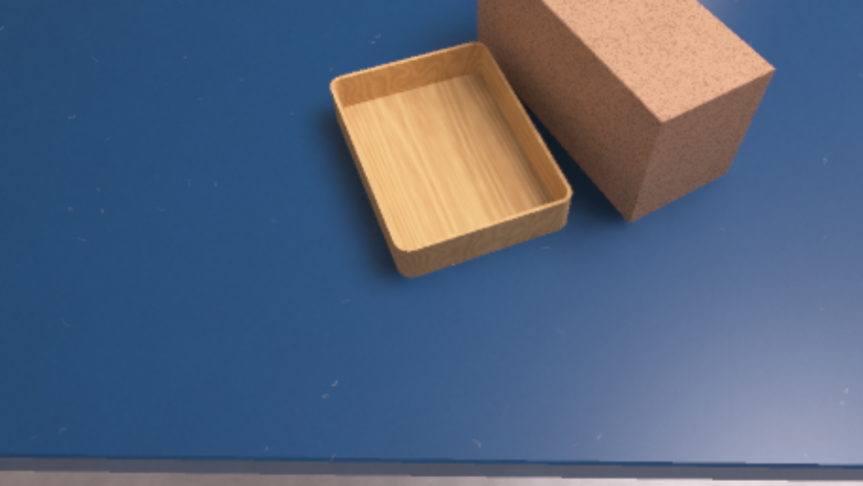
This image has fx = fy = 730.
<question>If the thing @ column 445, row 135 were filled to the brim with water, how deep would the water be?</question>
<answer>2.9 centimetres.</answer>
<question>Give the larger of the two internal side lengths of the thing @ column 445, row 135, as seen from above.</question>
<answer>16.3 centimetres.</answer>
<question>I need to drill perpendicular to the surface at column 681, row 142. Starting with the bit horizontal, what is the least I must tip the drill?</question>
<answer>0°.</answer>
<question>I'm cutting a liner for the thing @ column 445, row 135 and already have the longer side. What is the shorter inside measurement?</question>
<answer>12.0 centimetres.</answer>
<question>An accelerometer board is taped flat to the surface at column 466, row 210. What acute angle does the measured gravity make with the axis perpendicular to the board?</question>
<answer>0°.</answer>
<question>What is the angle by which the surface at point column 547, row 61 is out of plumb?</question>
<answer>0°.</answer>
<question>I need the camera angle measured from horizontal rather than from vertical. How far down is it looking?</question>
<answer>56°.</answer>
